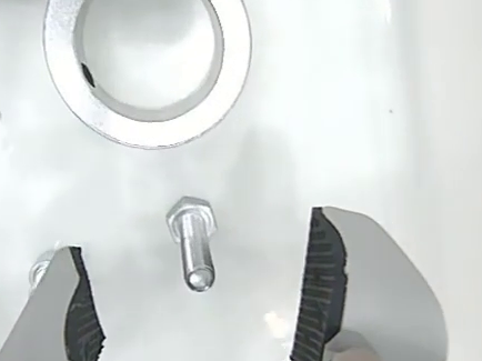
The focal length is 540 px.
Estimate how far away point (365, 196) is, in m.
0.171
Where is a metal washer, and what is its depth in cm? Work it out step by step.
Pixel: (201, 112)
Opposite edges: (43, 39), (250, 39)
Apparent span = 250 - 43 = 207 px
Actual span ~ 5.0 cm
Depth = focal length * actual span / apparent span = 540 * 5.0 / 207 = 13.0 cm
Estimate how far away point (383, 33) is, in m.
0.151
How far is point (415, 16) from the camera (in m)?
0.149
